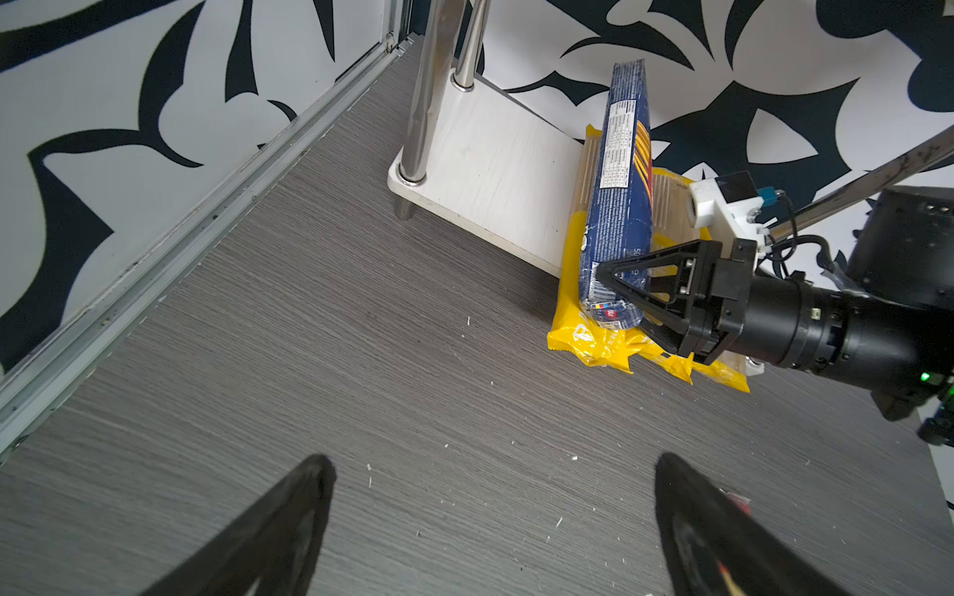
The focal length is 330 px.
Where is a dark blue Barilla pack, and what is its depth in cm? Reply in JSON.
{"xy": [617, 237], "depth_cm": 27.9}
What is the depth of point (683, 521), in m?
0.087
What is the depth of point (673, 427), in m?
0.410
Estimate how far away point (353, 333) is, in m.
0.322
